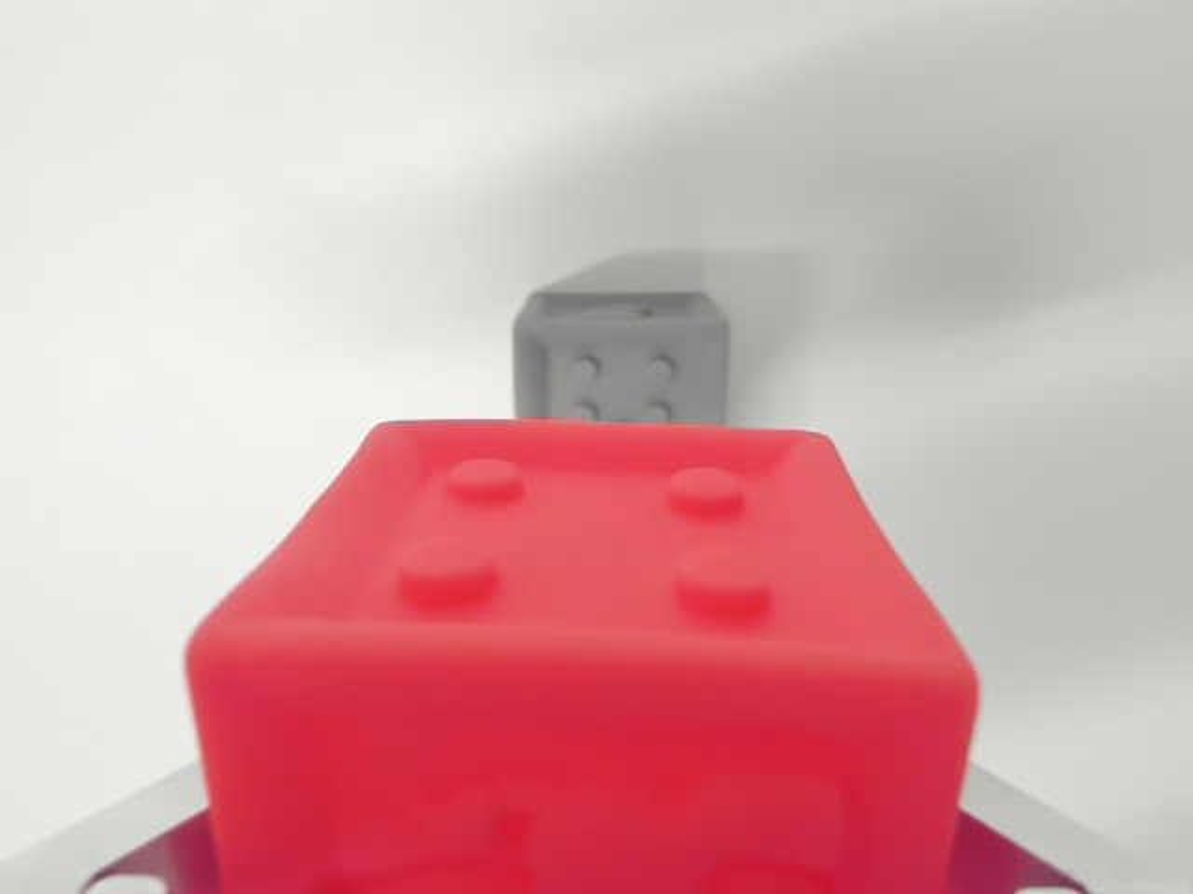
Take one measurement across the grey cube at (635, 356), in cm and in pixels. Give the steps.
True size ≈ 5.4 cm
Endpoints: (514, 355), (727, 358)
Size in pixels = √((727 - 514)² + (358 - 355)²) = 213 px
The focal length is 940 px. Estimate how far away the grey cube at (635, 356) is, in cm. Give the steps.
Depth = focal length · true size / size in pixels = 940 · 5.4 / 213 = 23.8 cm
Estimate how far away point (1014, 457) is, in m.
0.304
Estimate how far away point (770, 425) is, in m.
0.301
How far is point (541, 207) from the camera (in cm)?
28.3
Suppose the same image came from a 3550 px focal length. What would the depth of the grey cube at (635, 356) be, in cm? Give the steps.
Depth = focal length · true size / size in pixels = 3550 · 5.4 / 213 = 90.0 cm
